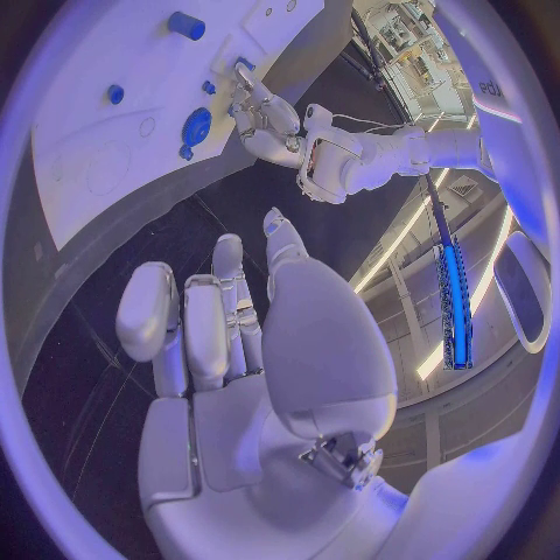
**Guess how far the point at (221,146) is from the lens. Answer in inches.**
approximately 13.6 in

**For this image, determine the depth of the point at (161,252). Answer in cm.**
approximately 72.4 cm

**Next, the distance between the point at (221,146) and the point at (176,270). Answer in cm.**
approximately 64.6 cm

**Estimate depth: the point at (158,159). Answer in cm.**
approximately 18.3 cm

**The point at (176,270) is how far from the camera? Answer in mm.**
approximately 786 mm

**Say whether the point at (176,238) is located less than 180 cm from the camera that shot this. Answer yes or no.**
yes

